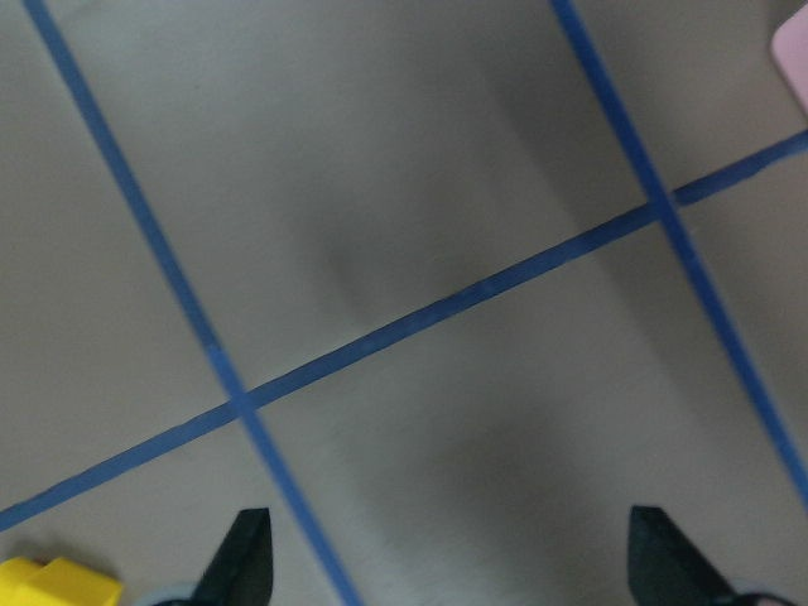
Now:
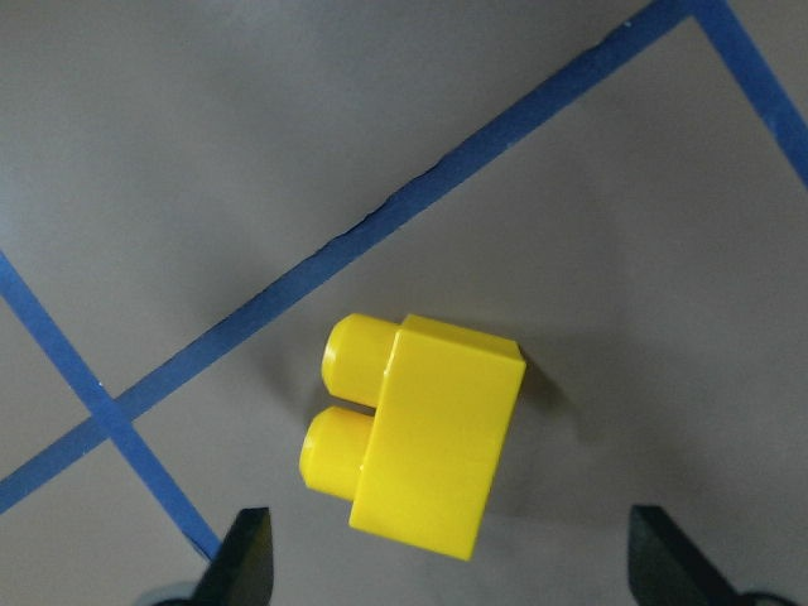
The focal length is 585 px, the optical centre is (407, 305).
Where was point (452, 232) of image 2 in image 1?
[89, 512]
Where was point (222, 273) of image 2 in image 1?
out of view
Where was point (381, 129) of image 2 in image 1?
[57, 445]
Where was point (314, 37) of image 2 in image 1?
[26, 386]
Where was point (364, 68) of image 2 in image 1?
[52, 409]
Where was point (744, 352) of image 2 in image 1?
out of view
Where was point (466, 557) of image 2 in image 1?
out of view
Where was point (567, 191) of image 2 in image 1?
[158, 501]
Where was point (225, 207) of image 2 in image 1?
out of view
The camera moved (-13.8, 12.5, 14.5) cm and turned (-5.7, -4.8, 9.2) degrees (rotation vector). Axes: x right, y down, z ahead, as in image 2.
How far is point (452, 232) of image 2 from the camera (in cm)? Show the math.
Same point in image 1: (89, 512)
Lens distortion: small
Without the rotation = (89, 512) rotated by (5.7, 4.8, -9.2) degrees = (188, 483)
Disparity in x = 188 - 452 = -264 px
Pixels from centre = 188 - 407 = -219 px
Depth = (focal length * move right - pixels from centre * move ahead) / disparity = (585 * (-13.8) - (-219) * 14.5) / (-264) = (-8073 - (-3175.5)) / (-264) = -4897.5 / (-264) = 18.6 cm
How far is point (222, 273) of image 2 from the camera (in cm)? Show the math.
Same point in image 1: out of view, so can't triangulate
Estimated depth ≈ 19.7 cm
